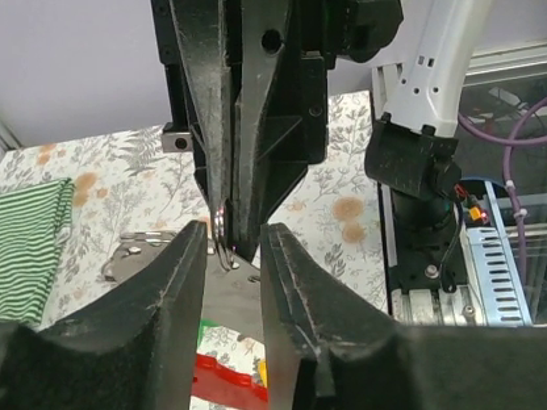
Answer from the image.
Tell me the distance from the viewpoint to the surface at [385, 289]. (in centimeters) 58.3
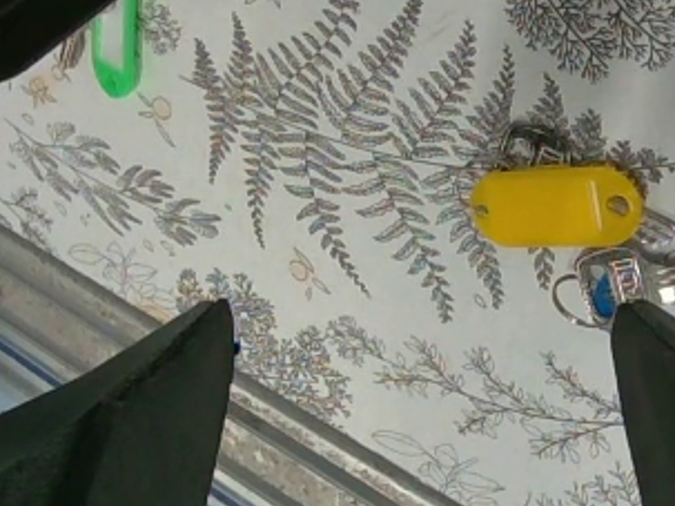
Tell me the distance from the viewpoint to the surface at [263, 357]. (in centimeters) 32.5
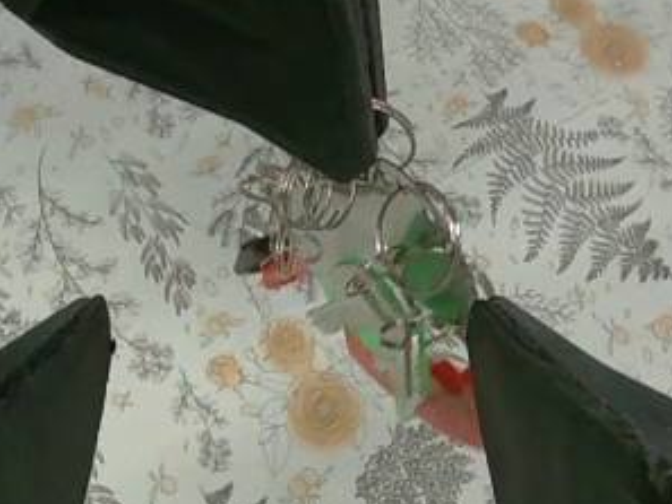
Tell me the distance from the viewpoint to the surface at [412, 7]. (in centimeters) 58.8
